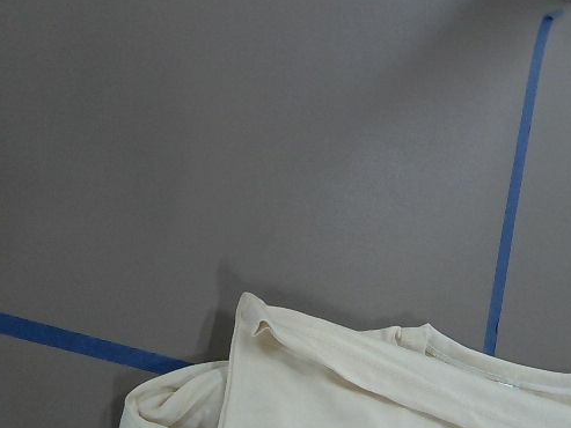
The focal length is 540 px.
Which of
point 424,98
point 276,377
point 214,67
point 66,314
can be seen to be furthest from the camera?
point 424,98

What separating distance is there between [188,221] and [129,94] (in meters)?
0.081

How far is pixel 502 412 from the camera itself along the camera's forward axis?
352mm

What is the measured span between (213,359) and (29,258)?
112mm

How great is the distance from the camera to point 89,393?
282 millimetres

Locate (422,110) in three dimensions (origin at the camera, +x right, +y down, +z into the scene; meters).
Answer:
(0.098, -0.074, 0.386)

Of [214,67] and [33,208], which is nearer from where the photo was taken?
[33,208]

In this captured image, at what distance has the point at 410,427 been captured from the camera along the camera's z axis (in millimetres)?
329

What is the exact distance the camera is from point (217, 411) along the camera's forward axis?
29.8 centimetres

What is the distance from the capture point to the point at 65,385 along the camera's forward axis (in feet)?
0.916

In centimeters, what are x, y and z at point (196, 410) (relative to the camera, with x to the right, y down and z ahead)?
(-4.9, 10.9, 29.5)

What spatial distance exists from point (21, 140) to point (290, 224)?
0.157 meters

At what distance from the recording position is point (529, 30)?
0.434 meters

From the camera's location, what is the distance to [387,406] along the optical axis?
1.075 ft

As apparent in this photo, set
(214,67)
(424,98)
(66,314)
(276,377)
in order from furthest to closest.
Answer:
(424,98) → (214,67) → (276,377) → (66,314)

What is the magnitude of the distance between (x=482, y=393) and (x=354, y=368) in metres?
0.097

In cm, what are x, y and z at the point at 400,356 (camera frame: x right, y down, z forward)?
(7.2, 9.0, 33.2)

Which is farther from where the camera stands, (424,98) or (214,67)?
(424,98)

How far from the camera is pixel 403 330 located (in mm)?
342

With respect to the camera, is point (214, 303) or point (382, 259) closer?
point (214, 303)

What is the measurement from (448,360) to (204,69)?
0.799ft

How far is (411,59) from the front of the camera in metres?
0.391

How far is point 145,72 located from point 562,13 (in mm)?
348
